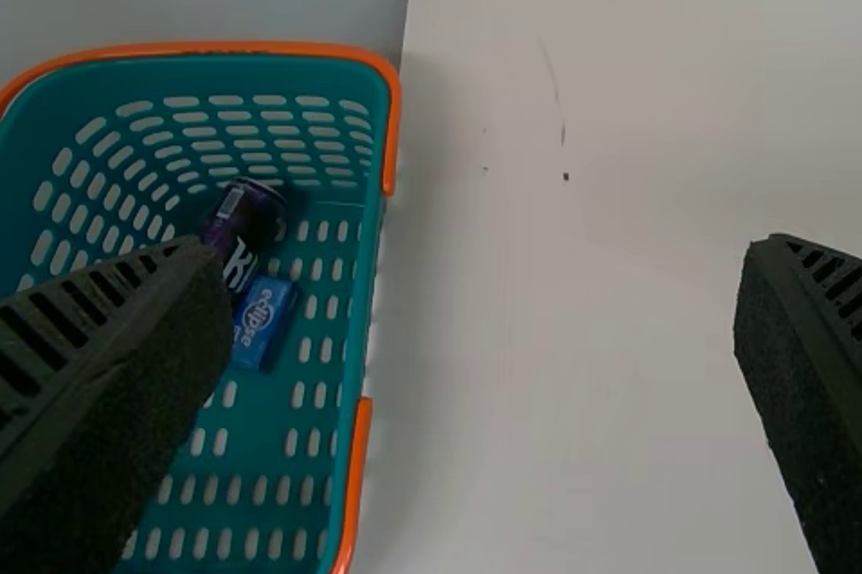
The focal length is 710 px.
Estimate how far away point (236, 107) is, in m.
0.543
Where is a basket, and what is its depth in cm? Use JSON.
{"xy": [103, 155], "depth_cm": 53.1}
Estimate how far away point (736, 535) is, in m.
0.396
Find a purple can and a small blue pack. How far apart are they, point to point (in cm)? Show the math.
Purple can: pixel (247, 222), depth ≈ 58.0 cm
Small blue pack: pixel (267, 304), depth ≈ 57.7 cm
Gap in the image plane ≈ 7.0 cm
Depth gap = 58.0 − 57.7 = 0.3 cm
Straight-line distance = √(gap in the image plane² + depth gap²) = √(7.0² + 0.3²) = 7.0 cm
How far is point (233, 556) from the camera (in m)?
0.512
